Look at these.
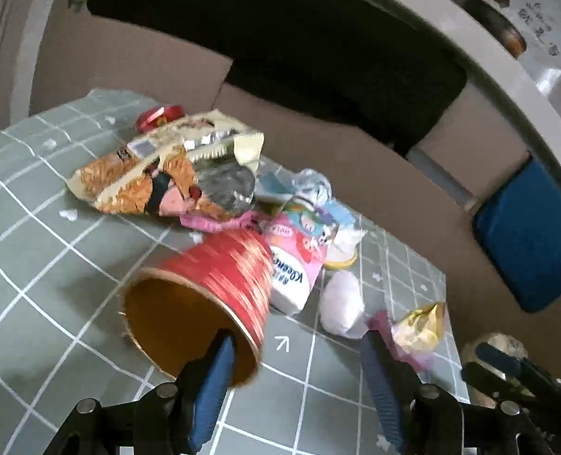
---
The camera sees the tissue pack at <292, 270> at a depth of 20.5 centimetres.
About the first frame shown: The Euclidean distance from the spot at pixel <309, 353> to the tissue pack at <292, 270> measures 6.2 centimetres.
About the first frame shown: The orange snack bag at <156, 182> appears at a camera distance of 17.6 centimetres.
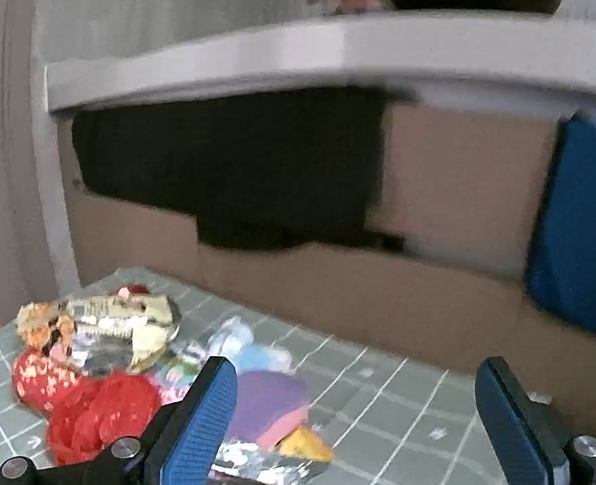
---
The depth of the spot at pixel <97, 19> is 81.5 centimetres.
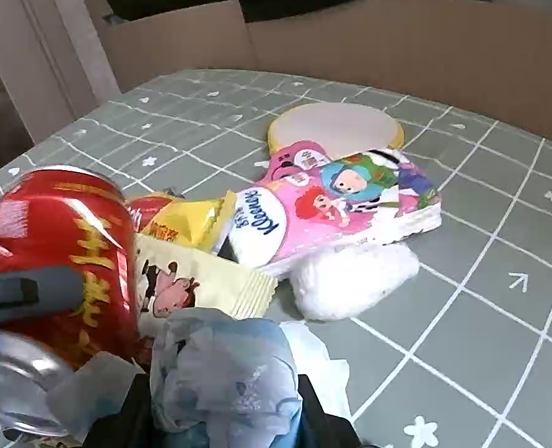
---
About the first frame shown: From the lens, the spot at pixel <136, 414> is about 5.7 centimetres away.
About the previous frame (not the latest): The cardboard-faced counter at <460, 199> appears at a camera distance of 35.9 centimetres.
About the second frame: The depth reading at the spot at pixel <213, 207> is 54.1 centimetres.
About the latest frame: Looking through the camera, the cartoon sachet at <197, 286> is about 15.4 centimetres away.
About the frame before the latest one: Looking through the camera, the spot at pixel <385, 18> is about 32.6 centimetres away.
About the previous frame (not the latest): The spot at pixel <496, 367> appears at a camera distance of 9.7 centimetres.
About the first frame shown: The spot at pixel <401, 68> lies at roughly 31.1 centimetres from the camera.
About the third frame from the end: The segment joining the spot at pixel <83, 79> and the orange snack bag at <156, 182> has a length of 46.3 centimetres.
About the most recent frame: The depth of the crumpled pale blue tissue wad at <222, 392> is 8.1 centimetres.
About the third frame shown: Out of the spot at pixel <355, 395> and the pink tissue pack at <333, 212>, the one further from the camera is the pink tissue pack at <333, 212>.
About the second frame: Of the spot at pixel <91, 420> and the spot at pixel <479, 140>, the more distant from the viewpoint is the spot at pixel <479, 140>.
